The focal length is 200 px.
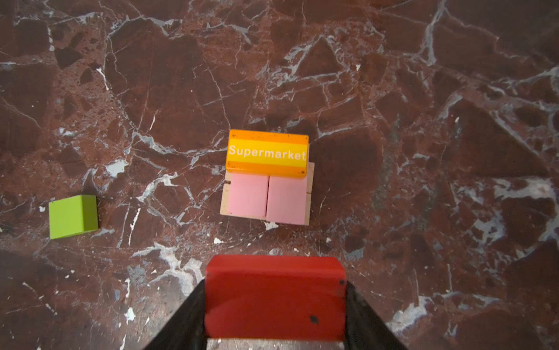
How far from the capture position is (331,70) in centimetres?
19.6

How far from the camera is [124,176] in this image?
189mm

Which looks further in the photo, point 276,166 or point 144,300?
point 144,300

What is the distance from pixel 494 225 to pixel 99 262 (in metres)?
0.352

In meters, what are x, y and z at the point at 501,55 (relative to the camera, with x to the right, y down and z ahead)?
(0.222, -0.109, 0.191)

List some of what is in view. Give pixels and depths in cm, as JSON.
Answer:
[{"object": "red block", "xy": [275, 297], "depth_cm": 8.5}, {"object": "tower", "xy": [268, 181], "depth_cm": 15.4}]

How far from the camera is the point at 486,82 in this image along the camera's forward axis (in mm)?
188

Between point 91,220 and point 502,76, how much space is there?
0.403 m

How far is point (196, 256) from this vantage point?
177 millimetres

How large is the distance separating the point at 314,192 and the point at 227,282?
0.115 m

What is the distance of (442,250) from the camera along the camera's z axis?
170 mm

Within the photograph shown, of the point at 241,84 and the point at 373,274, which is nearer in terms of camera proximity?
the point at 373,274

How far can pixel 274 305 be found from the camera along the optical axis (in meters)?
0.085

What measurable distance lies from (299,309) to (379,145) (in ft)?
0.511

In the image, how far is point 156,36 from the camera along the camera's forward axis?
20.8 cm

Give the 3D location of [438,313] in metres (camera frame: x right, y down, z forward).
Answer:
(0.138, 0.106, 0.163)

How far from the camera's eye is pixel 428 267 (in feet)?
0.553
